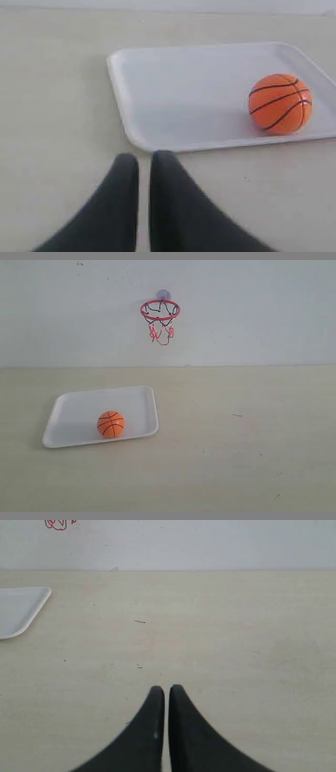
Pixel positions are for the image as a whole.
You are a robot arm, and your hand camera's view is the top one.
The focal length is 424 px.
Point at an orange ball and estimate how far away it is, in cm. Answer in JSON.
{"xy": [280, 104], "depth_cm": 40.6}
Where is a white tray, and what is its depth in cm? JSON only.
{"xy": [189, 91], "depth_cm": 48.7}
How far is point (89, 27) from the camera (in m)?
0.62
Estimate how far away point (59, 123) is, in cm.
42.8
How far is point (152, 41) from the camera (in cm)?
59.0
